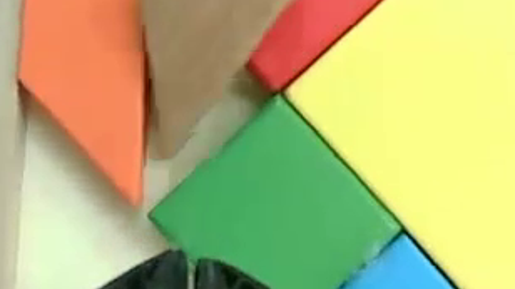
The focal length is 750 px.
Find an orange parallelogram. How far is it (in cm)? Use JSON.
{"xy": [81, 15], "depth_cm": 15.0}
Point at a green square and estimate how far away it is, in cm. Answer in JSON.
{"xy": [275, 206], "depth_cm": 14.7}
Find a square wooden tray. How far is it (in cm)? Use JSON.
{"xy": [0, 91], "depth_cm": 15.1}
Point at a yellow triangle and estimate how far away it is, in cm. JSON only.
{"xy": [440, 117], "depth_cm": 14.7}
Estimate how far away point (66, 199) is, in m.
0.154
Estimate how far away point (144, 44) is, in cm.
14.9
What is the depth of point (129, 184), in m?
0.148
